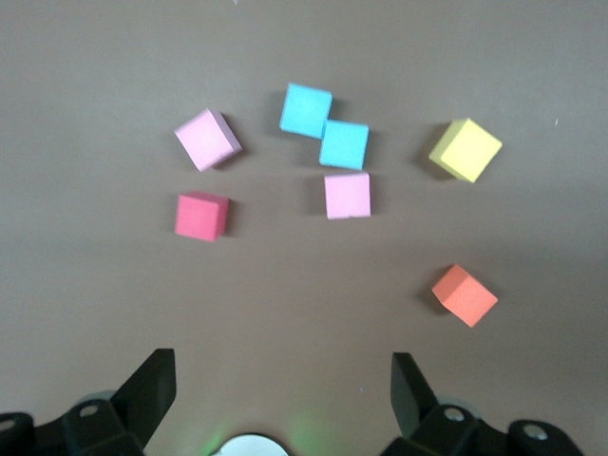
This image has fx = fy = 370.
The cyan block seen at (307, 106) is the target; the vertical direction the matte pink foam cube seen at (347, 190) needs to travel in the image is up.
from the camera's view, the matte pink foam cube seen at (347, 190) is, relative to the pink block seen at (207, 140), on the right.
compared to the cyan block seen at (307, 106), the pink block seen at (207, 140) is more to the left in this shot.
